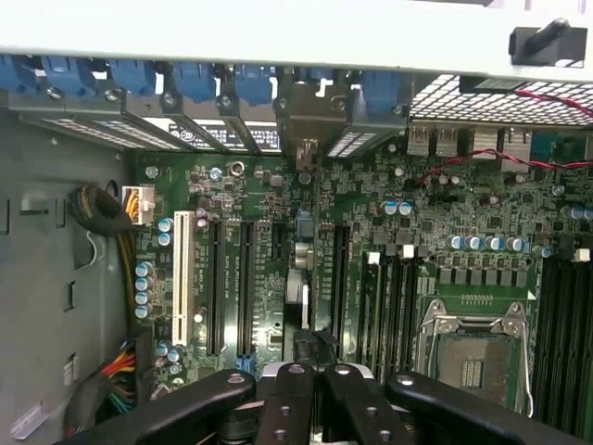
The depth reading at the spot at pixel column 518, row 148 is 211 millimeters.
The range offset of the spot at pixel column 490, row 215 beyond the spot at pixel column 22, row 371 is 90 millimeters.
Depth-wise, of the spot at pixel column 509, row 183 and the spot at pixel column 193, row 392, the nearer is the spot at pixel column 193, row 392.
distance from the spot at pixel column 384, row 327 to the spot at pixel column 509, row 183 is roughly 127 millimeters
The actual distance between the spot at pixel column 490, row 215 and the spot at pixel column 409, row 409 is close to 188 millimeters.
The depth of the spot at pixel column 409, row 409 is 95 millimeters.
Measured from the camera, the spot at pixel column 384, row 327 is 246 millimeters away.
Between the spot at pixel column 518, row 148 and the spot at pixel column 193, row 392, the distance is 215 millimeters.
